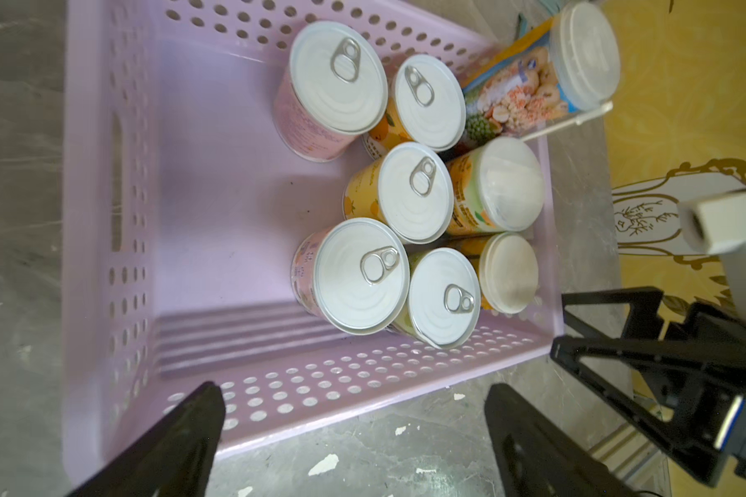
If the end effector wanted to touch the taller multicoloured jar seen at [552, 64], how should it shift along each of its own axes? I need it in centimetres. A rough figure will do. 14 cm to the right, 10 cm up, 16 cm forward
